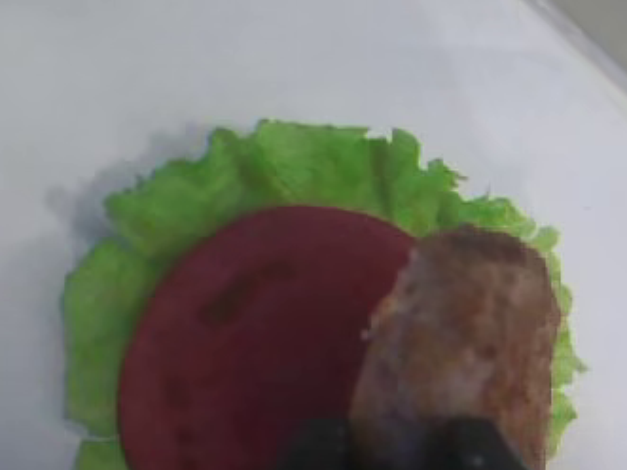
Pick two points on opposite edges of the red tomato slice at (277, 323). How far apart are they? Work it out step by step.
Physical span ≈ 7.4 cm
Opposite edges: (125, 456), (389, 226)
Span in pixels = sqrt((389 - 125)^2 + (456 - 226)^2) = 350 px
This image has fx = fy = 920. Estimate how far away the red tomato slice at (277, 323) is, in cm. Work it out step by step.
Depth = focal length * physical span / span in pixels = 920 * 7.4 / 350 = 19.5 cm
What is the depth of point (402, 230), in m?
0.21
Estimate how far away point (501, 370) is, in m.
0.12
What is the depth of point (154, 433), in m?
0.19
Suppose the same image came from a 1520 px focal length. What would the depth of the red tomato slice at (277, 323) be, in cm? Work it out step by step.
Depth = focal length * physical span / span in pixels = 1520 * 7.4 / 350 = 32.1 cm
